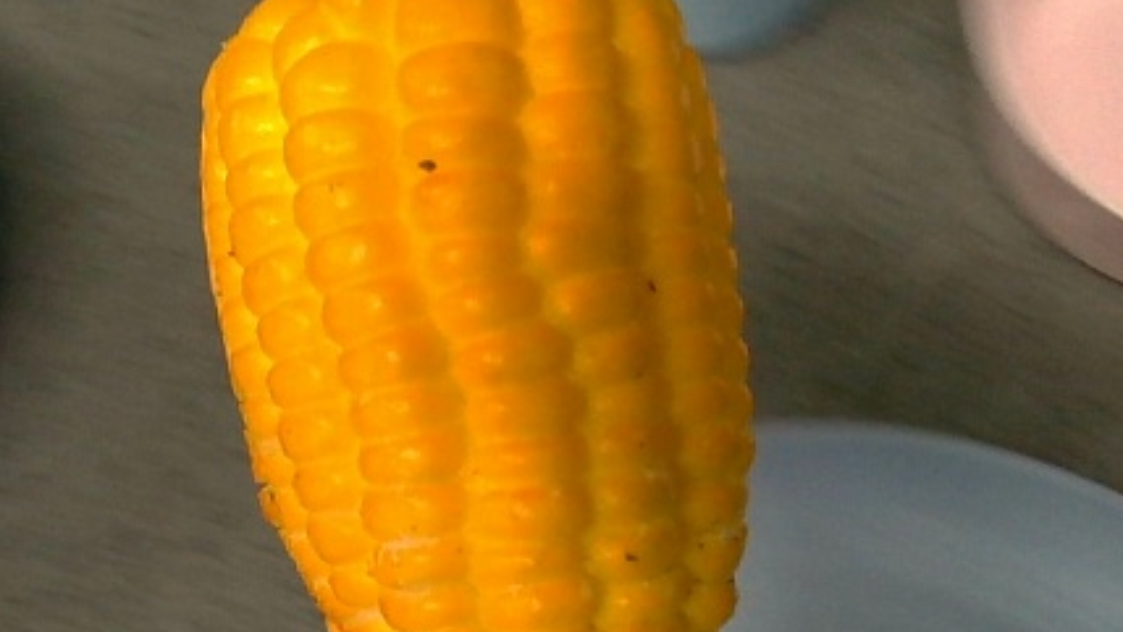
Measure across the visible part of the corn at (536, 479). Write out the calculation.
Physical size ≈ 4.0 cm
Endpoints: (269, 513), (750, 453)
Size in pixels = √((750 - 269)² + (513 - 453)²) = 485 px
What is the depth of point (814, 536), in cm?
20.2
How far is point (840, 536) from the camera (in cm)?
20.1
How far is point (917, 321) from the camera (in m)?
0.22
